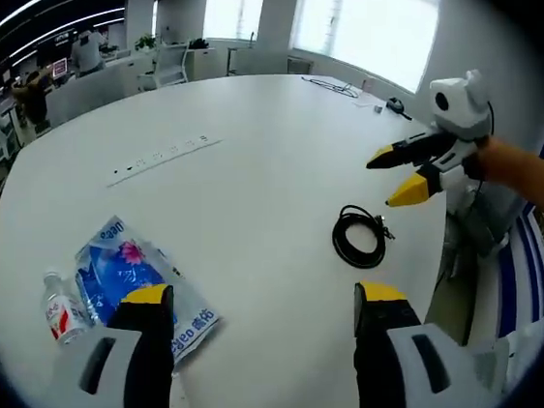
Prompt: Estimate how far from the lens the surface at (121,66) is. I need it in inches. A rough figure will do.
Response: 65

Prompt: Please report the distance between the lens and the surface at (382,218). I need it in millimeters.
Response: 363

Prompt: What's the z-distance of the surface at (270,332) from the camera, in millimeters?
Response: 208

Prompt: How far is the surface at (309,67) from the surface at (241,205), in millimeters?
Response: 2489

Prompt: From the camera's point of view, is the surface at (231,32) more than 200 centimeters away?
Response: yes

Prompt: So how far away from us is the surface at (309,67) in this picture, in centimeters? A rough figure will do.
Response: 209

